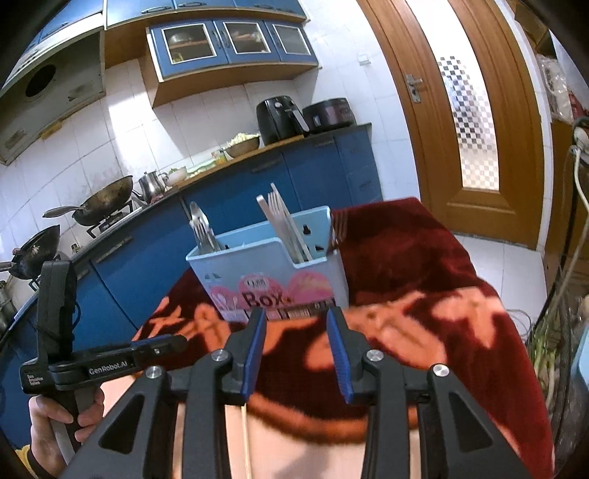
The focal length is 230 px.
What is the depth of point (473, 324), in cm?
16.6
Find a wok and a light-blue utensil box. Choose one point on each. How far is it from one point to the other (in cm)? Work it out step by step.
Wok: pixel (111, 198), depth ~ 61.3 cm
Light-blue utensil box: pixel (248, 275), depth ~ 25.4 cm
Offset across the image ~ 67.2 cm
Depth offset = 61.3 - 25.4 = 35.9 cm
Straight-line distance = sqrt(offset across the image**2 + depth offset**2) = sqrt(67.2**2 + 35.9**2) = 76.2 cm
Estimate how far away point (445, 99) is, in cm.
80.9
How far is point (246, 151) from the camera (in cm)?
100.4
